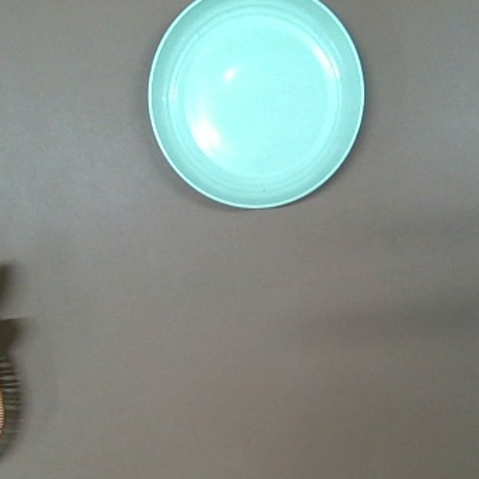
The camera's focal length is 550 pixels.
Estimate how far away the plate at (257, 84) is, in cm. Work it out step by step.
Real size ≈ 19.9 cm
Edges: (149, 94), (363, 94)
Size in the image = 363 - 149 = 214 px
Depth = focal length × real size / size in the image = 550 × 19.9 / 214 = 51.1 cm
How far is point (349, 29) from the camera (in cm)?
51.4
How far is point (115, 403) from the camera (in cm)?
60.0
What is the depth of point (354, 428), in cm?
60.4
